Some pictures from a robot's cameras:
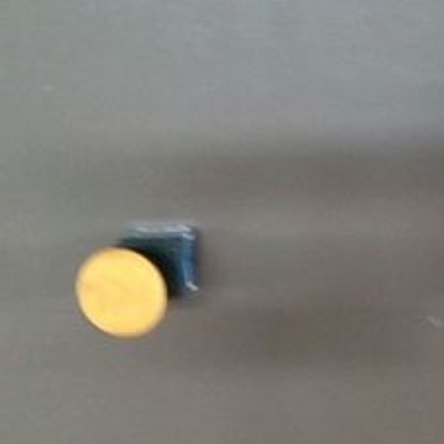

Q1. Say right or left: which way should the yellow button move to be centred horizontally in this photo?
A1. right

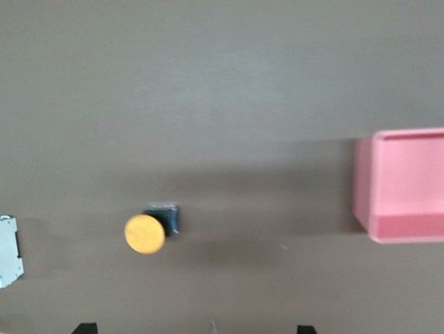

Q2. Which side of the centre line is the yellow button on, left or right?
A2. left

